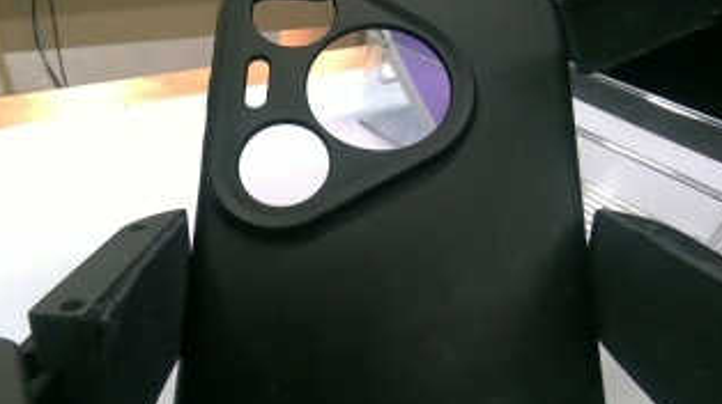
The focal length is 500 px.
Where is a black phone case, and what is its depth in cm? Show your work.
Pixel: (387, 382)
Opposite edges: (196, 232), (582, 232)
Span in pixels = 582 - 196 = 386 px
Actual span ≈ 6.9 cm
Distance from the camera = focal length × actual span / span in pixels = 500 × 6.9 / 386 = 8.9 cm
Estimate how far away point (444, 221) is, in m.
0.088
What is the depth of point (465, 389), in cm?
8.1
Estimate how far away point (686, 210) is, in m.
0.245
